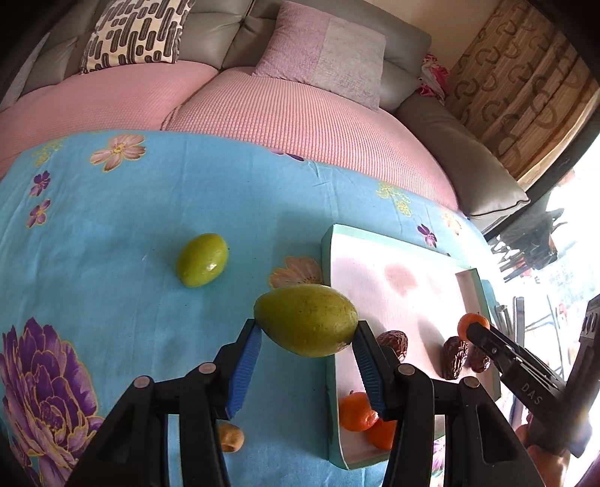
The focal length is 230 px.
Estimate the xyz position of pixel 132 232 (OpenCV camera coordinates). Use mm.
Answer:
(-169, -32, 180)

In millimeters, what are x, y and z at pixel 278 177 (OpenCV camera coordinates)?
(-34, -113, 284)

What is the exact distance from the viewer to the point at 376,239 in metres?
0.259

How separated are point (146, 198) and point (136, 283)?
9.9 centimetres

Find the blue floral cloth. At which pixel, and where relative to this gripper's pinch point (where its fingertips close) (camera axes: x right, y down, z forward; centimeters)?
(158,210), offset (-15.2, -9.1, 7.0)

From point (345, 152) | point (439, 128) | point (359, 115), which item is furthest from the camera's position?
point (439, 128)

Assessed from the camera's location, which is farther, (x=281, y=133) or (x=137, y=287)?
(x=281, y=133)

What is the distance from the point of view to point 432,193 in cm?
48.0

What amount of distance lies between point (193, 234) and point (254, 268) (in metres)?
0.070

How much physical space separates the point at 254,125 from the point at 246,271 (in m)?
0.286

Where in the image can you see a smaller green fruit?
(203, 259)

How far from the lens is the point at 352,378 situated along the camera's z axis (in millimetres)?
191

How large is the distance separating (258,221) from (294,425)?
0.203 meters

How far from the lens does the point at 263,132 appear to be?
0.347 m

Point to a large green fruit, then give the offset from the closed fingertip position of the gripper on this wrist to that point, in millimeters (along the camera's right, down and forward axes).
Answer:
(306, 319), offset (1, -10, -29)

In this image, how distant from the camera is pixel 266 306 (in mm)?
107

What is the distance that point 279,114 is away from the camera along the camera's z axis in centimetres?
38.0

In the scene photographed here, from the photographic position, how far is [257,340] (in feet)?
0.348

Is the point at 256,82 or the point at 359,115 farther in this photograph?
the point at 359,115

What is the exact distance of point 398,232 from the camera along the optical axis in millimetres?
323
